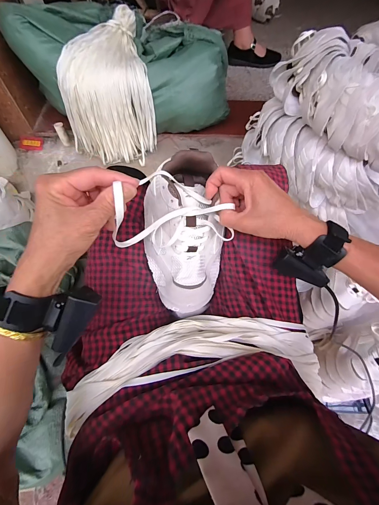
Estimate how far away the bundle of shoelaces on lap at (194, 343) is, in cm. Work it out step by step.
Endpoints: (66, 395), (316, 355)
True size ≈ 35.0 cm
Size in the image = sqrt((316 - 66)^2 + (395 - 355)^2) = 253 px
Focal length ≈ 260 px
Depth = focal length * true size / size in the image = 260 * 35.0 / 253 = 36.0 cm
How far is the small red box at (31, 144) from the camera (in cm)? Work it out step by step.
Endpoints: (19, 143), (43, 143)
True size ≈ 9.3 cm
Size in the image = 43 - 19 = 24 px
Depth = focal length * true size / size in the image = 260 * 9.3 / 24 = 100.8 cm
